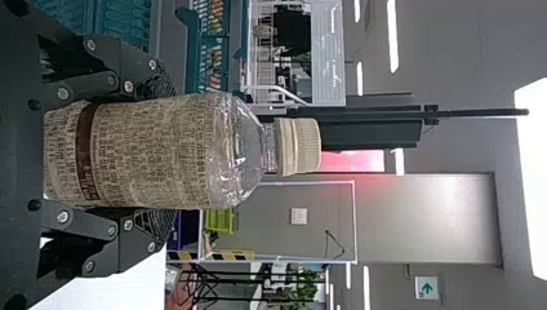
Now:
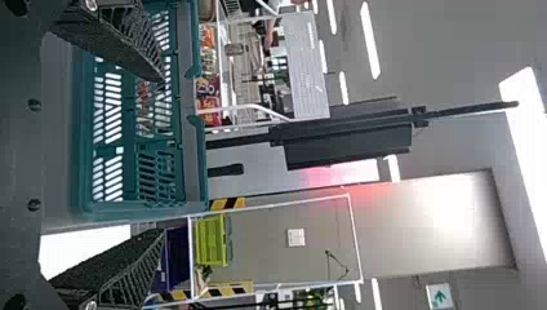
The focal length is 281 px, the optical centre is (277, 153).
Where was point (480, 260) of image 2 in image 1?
[471, 256]
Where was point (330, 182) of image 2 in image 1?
[338, 168]
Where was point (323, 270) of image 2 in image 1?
[321, 248]
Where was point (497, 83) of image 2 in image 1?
[512, 90]
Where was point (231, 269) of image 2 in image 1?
[236, 237]
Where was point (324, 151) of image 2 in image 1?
[336, 137]
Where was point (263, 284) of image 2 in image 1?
[264, 255]
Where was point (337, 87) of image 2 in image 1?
[354, 76]
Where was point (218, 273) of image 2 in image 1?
[224, 239]
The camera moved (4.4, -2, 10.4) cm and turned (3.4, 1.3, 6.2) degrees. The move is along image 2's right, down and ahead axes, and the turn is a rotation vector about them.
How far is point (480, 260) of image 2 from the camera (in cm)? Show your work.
Same point in image 1: (471, 256)
Lens distortion: small
Without the rotation = (471, 256) rotated by (-3.4, -1.3, -6.2) degrees = (477, 252)
Disparity in y = 252 - 260 = -8 px, too small to triangulate
Estimated depth ≈ 199.3 cm
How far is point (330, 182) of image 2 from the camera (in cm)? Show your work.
Same point in image 1: (338, 168)
Lens distortion: small
Without the rotation = (338, 168) rotated by (-3.4, -1.3, -6.2) degrees = (334, 178)
Disparity in x = 334 - 330 = 4 px, too small to triangulate
Estimated depth ≈ 221.5 cm
